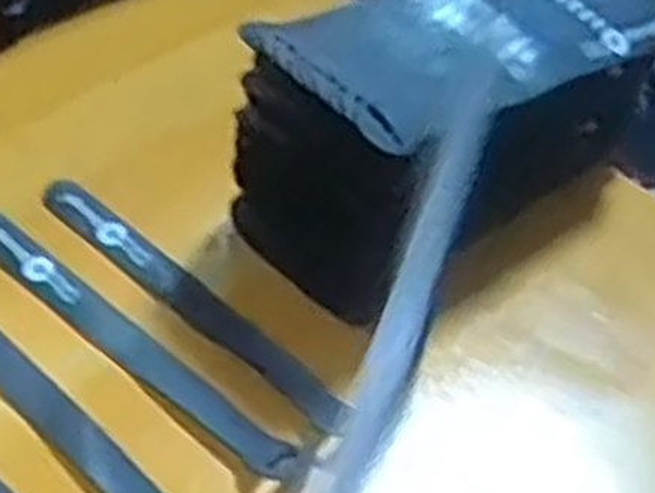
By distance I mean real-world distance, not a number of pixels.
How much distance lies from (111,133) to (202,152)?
0.055 m

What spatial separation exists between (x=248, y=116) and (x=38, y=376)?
142mm

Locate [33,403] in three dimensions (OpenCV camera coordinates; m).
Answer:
(-0.121, 0.065, 0.485)

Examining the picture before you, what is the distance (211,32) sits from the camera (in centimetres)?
61.3

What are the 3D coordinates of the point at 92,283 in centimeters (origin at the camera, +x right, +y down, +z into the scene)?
(-10.7, 1.7, 53.7)

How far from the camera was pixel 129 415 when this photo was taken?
485mm

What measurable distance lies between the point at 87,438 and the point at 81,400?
0.019 m

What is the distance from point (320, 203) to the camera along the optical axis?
505mm

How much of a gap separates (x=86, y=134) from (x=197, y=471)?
20.4cm

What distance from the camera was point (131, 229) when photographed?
1.825ft

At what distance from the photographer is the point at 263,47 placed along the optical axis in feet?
1.604

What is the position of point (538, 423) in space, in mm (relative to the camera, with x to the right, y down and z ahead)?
(109, 91, 615)

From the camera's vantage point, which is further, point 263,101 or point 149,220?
point 149,220

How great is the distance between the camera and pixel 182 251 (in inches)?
21.46

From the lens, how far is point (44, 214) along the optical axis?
563 mm

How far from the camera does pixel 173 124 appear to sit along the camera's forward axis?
583 mm

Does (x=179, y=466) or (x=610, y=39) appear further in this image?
(x=610, y=39)

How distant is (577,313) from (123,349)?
0.216 m

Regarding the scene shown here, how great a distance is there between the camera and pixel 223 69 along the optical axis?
58.6 centimetres

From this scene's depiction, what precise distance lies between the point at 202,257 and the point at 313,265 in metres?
0.052

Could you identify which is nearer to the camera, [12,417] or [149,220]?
[12,417]
